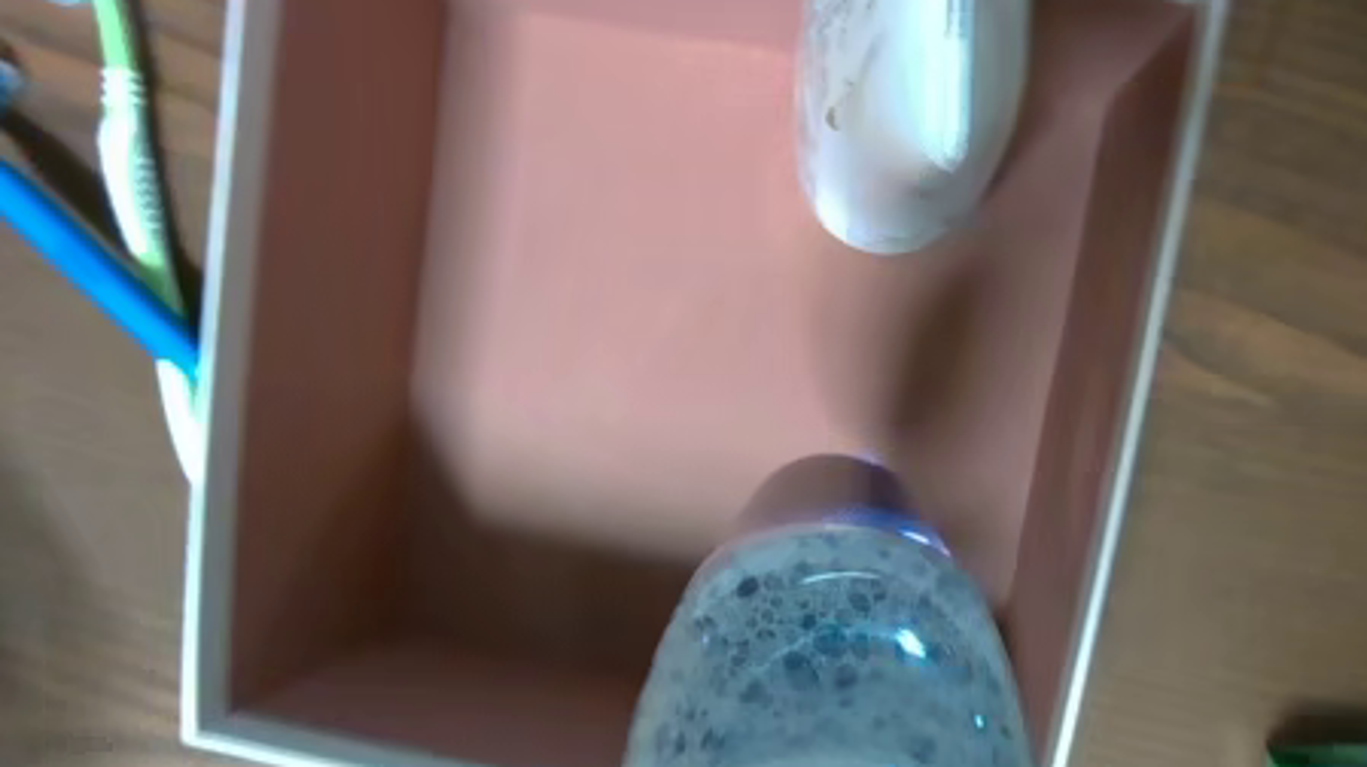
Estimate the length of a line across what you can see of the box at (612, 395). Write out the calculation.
Actual span ≈ 19.5 cm
Edges: (201, 392), (1142, 401)
Apparent span = √((1142 - 201)² + (401 - 392)²) = 941 px
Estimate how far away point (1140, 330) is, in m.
0.20
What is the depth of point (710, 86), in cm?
27.6
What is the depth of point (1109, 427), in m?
0.20
